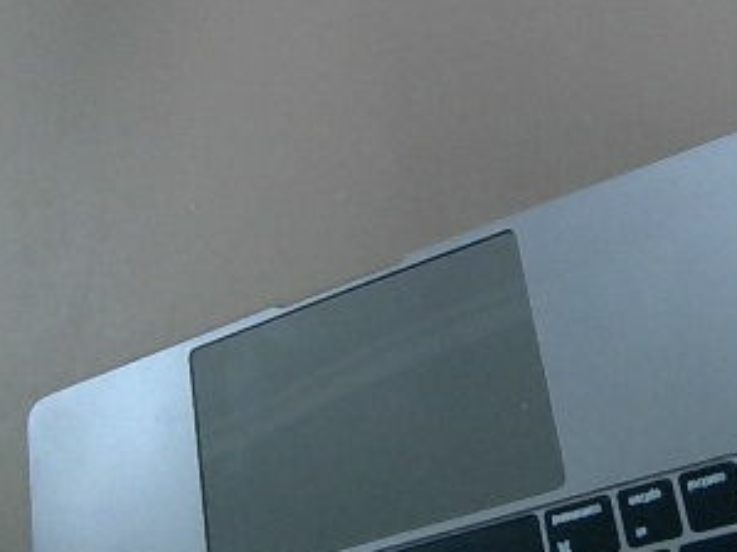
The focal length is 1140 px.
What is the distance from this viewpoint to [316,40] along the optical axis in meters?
0.44

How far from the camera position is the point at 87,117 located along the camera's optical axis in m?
0.50

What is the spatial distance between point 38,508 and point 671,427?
0.837 ft

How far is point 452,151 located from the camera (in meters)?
0.40

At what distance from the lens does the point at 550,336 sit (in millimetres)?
349

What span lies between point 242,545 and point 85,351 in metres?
0.12

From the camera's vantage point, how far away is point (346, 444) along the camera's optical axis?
0.38 metres

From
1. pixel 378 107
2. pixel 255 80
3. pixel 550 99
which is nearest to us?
pixel 550 99

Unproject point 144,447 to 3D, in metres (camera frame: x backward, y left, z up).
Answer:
(-0.432, 0.082, -0.063)

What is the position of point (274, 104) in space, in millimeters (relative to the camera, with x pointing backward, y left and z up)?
(-446, 36, 66)

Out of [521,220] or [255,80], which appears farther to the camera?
[255,80]

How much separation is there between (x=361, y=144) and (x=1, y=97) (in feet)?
0.67

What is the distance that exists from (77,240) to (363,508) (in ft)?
0.62

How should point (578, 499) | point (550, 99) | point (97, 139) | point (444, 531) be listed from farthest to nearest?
point (97, 139), point (550, 99), point (444, 531), point (578, 499)

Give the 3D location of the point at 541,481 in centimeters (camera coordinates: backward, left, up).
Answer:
(-34.0, -5.2, -6.2)

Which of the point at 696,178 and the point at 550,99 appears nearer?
the point at 696,178

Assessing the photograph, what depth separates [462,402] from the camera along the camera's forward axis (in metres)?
0.36

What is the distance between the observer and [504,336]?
1.177 feet

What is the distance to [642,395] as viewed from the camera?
329 millimetres

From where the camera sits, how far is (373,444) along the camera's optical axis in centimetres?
37.6

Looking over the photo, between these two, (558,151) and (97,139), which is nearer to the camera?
(558,151)

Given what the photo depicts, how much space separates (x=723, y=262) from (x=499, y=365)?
78 millimetres

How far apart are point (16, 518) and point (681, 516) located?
0.907ft
